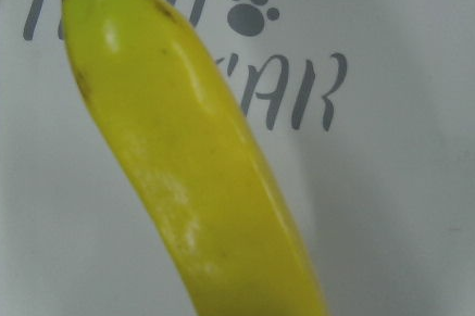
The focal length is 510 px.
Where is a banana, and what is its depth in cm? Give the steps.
Pixel: (160, 102)
Endpoints: (140, 198), (254, 140)
Size in pixels = sqrt((254 - 140)^2 + (198 - 140)^2) = 128 px
True size ≈ 3.5 cm
Distance from the camera = focal length * true size / size in pixels = 510 * 3.5 / 128 = 13.9 cm
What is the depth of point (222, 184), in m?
0.13
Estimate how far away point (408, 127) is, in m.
0.19
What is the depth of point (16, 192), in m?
0.19
